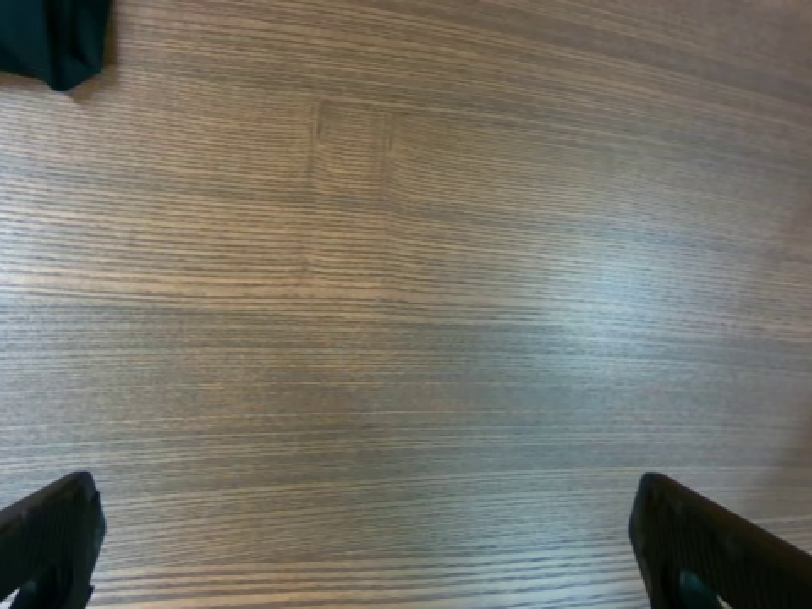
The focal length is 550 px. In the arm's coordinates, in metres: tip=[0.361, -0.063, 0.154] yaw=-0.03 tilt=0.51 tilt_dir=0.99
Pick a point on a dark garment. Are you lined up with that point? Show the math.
Dark garment: at (34, 39)
Where the gripper would land: (266, 369)
Offset right in the picture: about -0.087 m
Offset up in the picture: about 0.126 m
Picture right, in the arm's axes = (cos(yaw), sin(yaw)) = (cos(-0.03), sin(-0.03)) = (1.000, -0.030)
Picture up, in the arm's axes = (-sin(yaw), cos(yaw)) = (0.030, 1.000)
Move = offset right * picture right + offset up * picture up = -0.087 * (1.000, -0.030) + 0.126 * (0.030, 1.000) = (-0.083, 0.129) m
New position = tip + move = (0.361, -0.063) + (-0.083, 0.129) = (0.278, 0.066) m
Length of the move = sqrt((-0.083)^2 + 0.129^2) = 0.153 m
Lined up (within 0.02 m)? 0.153 >= 0.02, so no
